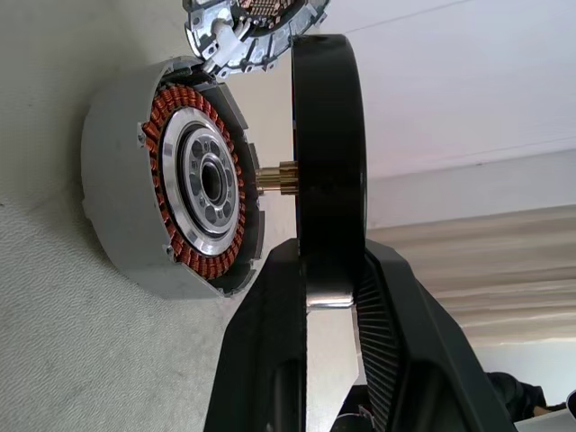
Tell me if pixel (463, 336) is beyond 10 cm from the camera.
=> No
